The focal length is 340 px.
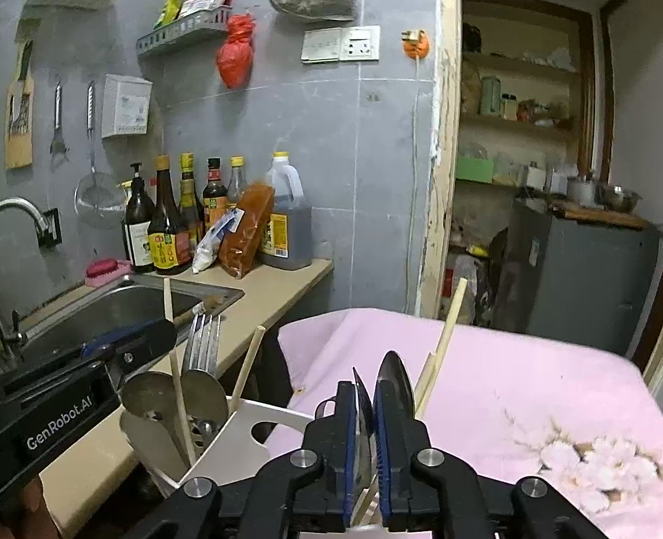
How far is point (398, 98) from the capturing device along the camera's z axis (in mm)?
637

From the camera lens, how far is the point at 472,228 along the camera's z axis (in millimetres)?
1881

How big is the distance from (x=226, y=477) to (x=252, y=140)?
2.467 feet

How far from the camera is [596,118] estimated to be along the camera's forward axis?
130.3cm

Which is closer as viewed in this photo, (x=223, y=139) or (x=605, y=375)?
(x=605, y=375)

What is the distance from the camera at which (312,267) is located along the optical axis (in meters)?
0.749

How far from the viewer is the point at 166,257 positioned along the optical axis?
2.288 ft

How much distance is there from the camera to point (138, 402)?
0.175m

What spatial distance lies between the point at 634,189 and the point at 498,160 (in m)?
0.843

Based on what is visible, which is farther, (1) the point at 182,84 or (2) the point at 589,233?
(2) the point at 589,233

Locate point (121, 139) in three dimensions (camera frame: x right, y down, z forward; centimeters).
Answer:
(-54.7, -35.0, 71.6)

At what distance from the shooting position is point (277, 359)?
57.8cm

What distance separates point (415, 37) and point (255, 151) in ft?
1.463

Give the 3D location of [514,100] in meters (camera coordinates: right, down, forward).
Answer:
(1.016, -1.003, 1.575)

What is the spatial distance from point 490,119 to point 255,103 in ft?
4.897

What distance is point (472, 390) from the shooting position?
14.36 inches

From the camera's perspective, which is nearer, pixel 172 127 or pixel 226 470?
pixel 226 470
